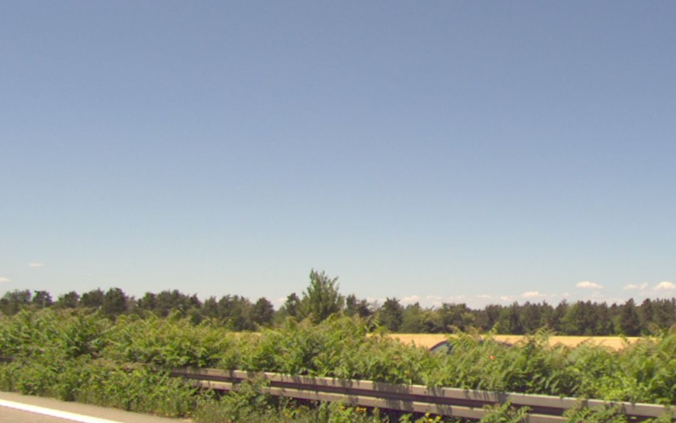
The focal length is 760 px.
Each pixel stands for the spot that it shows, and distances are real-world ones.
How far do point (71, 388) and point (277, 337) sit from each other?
14.9 ft

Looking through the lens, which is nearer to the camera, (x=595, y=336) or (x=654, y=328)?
(x=595, y=336)

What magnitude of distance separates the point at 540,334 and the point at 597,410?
135 centimetres

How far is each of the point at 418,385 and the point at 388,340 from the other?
2308mm

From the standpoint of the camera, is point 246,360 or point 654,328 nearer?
point 654,328

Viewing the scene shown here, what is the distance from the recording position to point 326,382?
9.59 m

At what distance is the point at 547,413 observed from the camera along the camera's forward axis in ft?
23.6

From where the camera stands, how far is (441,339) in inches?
384

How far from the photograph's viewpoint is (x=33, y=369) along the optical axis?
55.6ft

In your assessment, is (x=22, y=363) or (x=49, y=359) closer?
(x=49, y=359)

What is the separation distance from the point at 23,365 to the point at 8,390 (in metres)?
1.00

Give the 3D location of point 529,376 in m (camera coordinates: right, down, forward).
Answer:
(1.98, 1.66, 7.61)

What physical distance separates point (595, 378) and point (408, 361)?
98.4 inches

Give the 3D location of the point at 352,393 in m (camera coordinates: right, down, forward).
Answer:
(0.18, 2.19, 9.35)

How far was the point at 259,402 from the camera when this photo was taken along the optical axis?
10.3 metres

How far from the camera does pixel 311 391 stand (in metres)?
9.94

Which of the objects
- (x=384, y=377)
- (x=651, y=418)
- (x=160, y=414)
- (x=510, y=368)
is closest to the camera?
(x=651, y=418)

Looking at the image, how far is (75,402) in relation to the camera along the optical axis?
46.5ft

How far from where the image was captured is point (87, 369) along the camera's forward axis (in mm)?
13785

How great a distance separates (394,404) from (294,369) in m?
2.04

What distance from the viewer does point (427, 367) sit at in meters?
9.02

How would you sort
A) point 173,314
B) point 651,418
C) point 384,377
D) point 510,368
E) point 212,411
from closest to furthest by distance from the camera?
point 651,418
point 510,368
point 384,377
point 212,411
point 173,314

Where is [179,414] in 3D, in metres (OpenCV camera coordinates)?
(-2.34, 2.96, 11.66)
